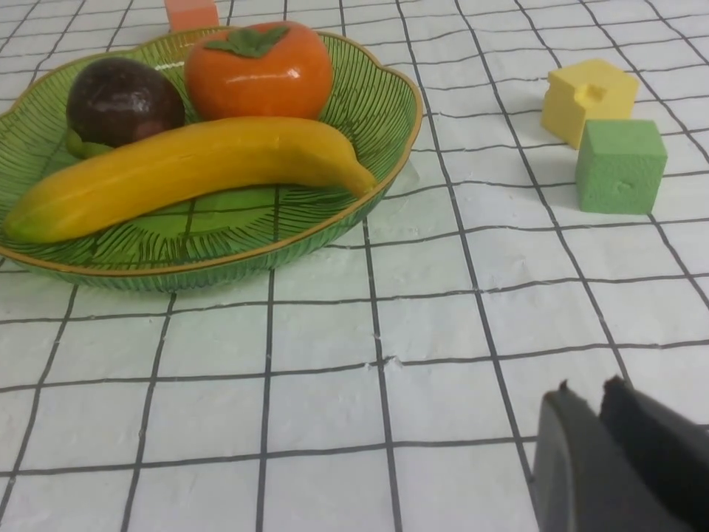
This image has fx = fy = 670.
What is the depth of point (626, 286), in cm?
30.2
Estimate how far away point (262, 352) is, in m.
0.291
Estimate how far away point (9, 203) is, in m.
0.376
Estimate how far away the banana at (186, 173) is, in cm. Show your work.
Physical size ≈ 17.2 cm
Endpoints: (20, 198), (354, 149)
Size in pixels = √((354 − 20)² + (198 − 149)²) = 338 px
Distance = focal length × physical size / size in pixels = 670 × 17.2 / 338 = 34.1 cm
